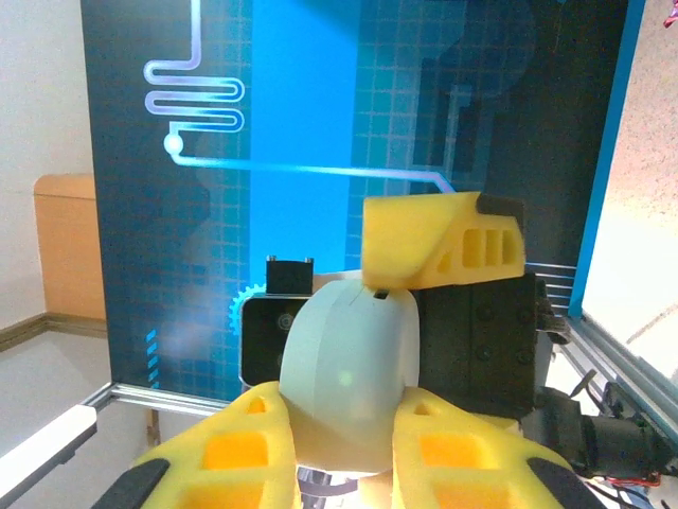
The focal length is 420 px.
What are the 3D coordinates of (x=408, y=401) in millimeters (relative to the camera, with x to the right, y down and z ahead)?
(14, 29, 84)

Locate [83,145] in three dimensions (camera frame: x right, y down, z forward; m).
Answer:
(-1.286, -0.564, 2.053)

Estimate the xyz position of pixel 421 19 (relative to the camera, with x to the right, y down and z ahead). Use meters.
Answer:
(0.134, -0.398, 0.685)

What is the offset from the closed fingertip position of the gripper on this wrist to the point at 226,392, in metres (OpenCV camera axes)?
(-0.252, 0.260, 0.815)

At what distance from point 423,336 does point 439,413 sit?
0.319 feet

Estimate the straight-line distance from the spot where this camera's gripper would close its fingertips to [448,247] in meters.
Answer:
0.048

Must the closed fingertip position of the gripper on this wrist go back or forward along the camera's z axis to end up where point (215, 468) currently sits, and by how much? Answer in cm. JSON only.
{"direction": "back", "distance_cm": 2.3}

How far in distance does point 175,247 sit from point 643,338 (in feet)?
2.613

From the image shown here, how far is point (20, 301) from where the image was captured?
1.837m

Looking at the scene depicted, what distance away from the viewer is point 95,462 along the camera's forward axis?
2432 millimetres

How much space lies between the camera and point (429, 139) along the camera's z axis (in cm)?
72.2

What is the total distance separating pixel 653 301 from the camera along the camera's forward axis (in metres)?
0.477

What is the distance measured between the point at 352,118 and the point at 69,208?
1677 millimetres

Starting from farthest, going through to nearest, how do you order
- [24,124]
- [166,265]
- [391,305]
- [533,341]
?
[24,124], [166,265], [533,341], [391,305]

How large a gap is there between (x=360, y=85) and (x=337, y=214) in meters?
0.231

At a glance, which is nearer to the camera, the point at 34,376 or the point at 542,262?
the point at 542,262

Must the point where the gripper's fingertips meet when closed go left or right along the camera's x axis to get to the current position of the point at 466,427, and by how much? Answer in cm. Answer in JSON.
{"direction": "right", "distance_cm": 2.1}

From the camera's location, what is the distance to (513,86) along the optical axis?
0.682 metres

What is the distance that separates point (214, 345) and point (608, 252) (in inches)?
29.32

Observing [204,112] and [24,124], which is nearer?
[204,112]

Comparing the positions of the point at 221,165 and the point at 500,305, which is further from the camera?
the point at 221,165

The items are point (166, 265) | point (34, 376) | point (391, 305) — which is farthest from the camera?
point (34, 376)

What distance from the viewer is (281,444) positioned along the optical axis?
68 millimetres

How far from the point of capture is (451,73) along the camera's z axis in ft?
2.277

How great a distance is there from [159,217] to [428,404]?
2.815 feet

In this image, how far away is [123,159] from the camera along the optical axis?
823mm

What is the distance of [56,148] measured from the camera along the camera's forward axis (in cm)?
190.4
